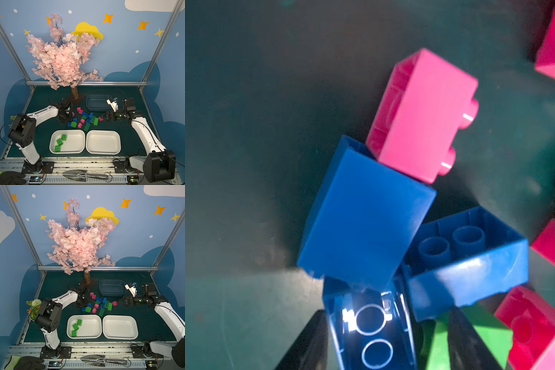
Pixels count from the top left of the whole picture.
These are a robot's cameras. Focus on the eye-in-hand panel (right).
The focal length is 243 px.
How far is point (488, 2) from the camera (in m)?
0.094
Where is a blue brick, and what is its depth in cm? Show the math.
Pixel: (373, 335)
Edges: (330, 326), (411, 326)
Apparent span = 411 - 330 = 81 px
Real span ≈ 3.0 cm
Depth = focal length · real span / apparent span = 243 · 3.0 / 81 = 9.0 cm
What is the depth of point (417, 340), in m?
0.100
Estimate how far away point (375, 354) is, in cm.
9.6
